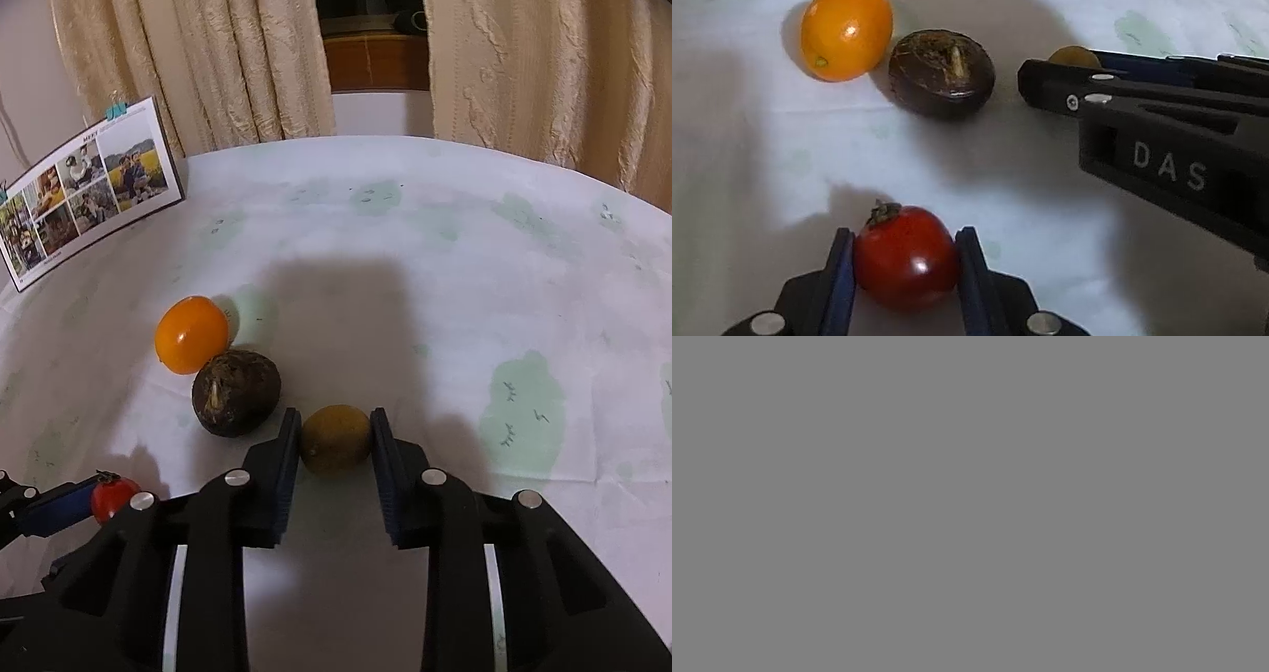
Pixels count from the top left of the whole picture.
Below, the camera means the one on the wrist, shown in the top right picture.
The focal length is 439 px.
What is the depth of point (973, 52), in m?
0.161
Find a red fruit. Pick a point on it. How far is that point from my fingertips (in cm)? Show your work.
Where the fingertips would meet: at (904, 243), depth ≈ 13.1 cm
Red fruit: at (906, 268), depth ≈ 10.6 cm
Forward = object depth − fingertip depth = 10.6 − 13.1 = -2.5 cm
Right of the fingertips ≈ 0.0 cm
Down from the fingertips ≈ 0.0 cm
Total distance = √(forward² + right² + down²) = √((-2.5)² + 0.0² + 0.0²) = 2.5 cm
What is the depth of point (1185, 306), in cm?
12.4
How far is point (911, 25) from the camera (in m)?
0.201
